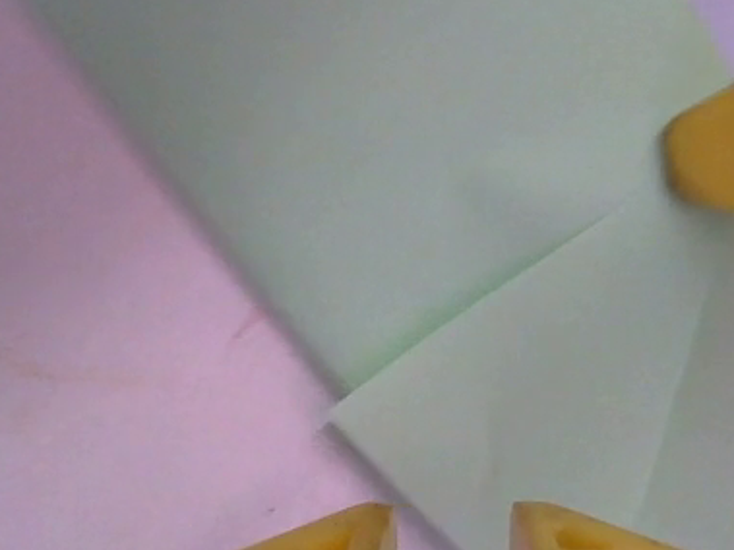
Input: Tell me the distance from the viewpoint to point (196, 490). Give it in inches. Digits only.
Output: 6.2
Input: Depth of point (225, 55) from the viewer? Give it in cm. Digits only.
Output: 15.7
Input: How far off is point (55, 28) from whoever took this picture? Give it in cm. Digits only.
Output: 14.5
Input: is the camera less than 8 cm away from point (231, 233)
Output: nope
